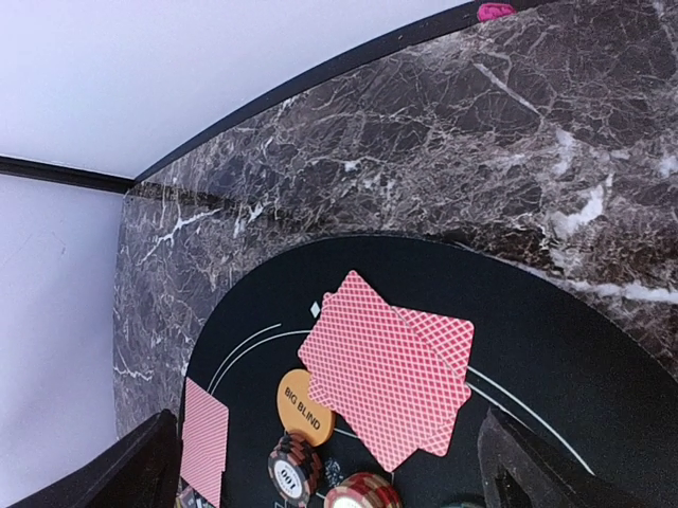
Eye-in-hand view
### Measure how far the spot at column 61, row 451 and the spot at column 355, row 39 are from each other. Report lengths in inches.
34.6

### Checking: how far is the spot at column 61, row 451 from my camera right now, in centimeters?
54.7

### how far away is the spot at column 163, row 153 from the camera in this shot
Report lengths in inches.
19.6

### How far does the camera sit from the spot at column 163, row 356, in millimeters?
393

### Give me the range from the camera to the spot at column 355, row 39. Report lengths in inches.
8.7

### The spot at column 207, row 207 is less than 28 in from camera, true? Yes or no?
yes

